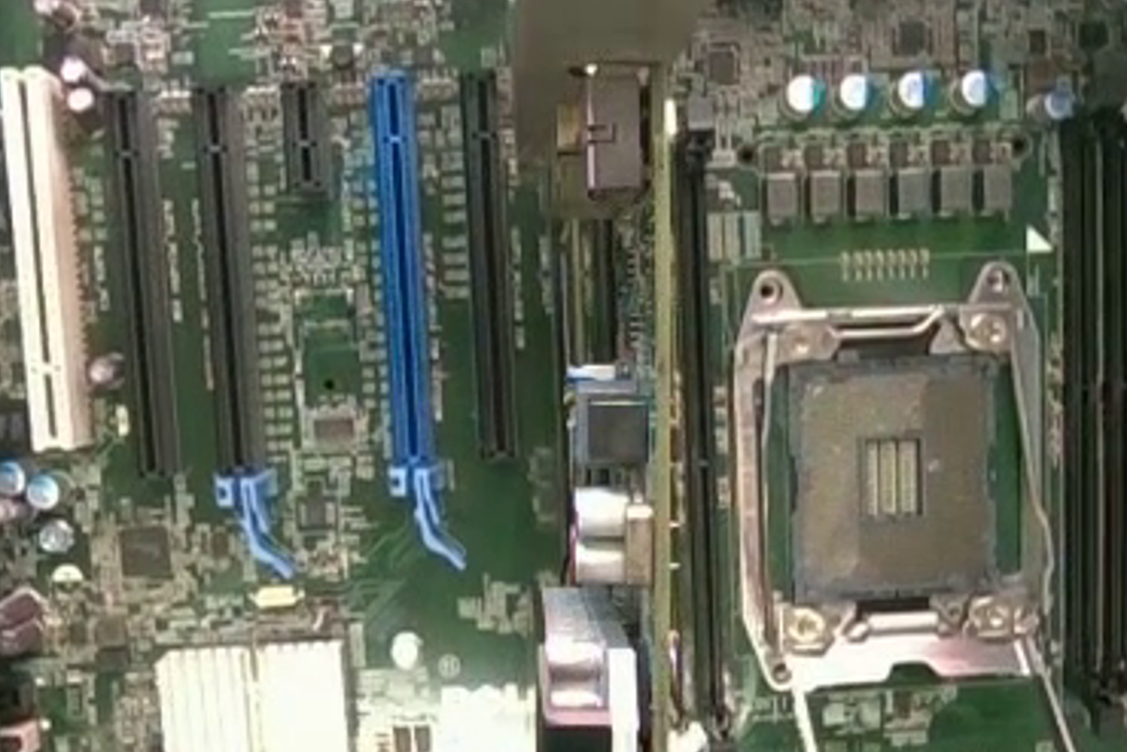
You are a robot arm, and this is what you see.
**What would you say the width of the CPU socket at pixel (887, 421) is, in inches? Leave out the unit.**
3.0

